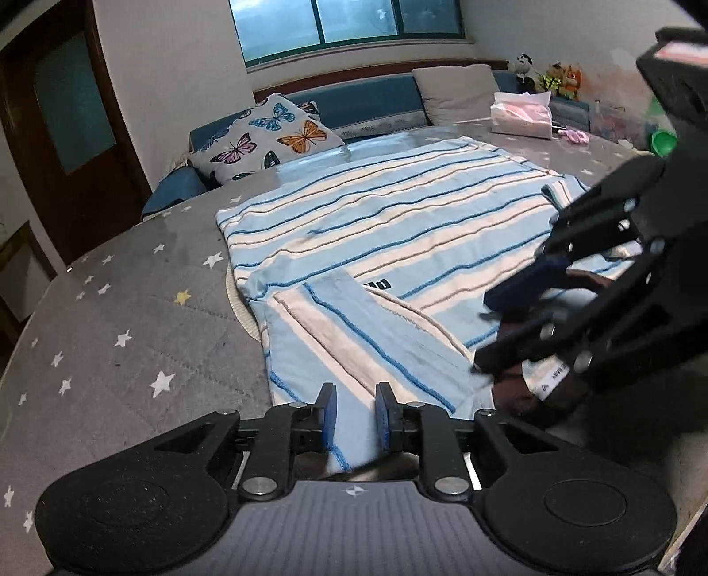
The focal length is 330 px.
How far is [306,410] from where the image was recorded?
11.0cm

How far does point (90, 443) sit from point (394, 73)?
2.434 m

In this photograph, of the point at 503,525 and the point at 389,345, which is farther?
the point at 389,345

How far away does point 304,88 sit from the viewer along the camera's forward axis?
1.746m

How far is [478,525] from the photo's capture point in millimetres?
48

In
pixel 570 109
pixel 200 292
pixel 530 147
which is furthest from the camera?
pixel 570 109

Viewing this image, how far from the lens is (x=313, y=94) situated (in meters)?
1.549

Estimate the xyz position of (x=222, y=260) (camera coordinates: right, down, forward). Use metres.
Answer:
(-0.142, -0.055, 0.330)

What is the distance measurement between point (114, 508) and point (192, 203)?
1.878ft

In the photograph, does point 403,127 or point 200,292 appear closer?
point 200,292

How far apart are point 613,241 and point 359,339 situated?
157 mm

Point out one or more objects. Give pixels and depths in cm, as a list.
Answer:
- desk (133, 309): 29.7 cm

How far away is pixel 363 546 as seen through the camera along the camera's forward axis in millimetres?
45

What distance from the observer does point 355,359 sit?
0.188 m

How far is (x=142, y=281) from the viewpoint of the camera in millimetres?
339

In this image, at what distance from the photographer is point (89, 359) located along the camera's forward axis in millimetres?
252

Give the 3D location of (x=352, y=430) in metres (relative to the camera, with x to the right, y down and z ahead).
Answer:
(-0.001, 0.058, 0.155)

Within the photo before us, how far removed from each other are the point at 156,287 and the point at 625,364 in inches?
15.59
